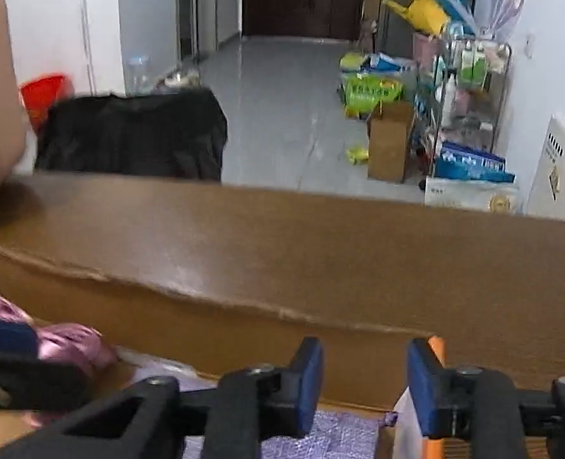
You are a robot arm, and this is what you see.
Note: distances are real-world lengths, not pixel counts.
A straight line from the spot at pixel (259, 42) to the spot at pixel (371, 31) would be 3.7 feet long.
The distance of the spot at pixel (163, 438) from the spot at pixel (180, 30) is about 11.9 feet.
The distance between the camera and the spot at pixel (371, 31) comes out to 12.1 feet.
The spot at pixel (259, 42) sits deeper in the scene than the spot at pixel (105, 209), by 12.6 feet.
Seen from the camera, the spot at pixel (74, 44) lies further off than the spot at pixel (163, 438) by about 7.9 feet.
